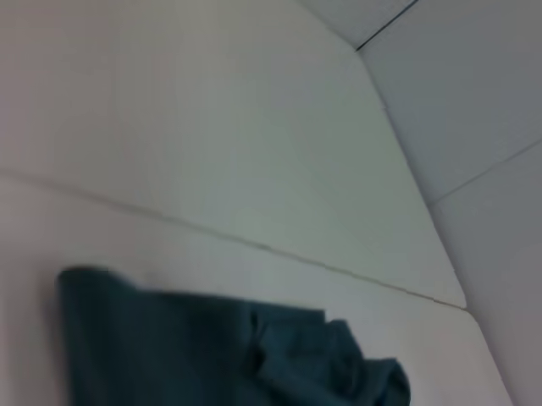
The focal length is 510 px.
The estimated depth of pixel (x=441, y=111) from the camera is 91.7 cm.
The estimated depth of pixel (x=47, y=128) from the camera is 36.1 cm.
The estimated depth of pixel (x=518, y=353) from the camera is 74.3 cm.
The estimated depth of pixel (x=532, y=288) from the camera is 75.0 cm.
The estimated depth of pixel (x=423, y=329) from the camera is 63.3 cm.
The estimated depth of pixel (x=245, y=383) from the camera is 34.1 cm.
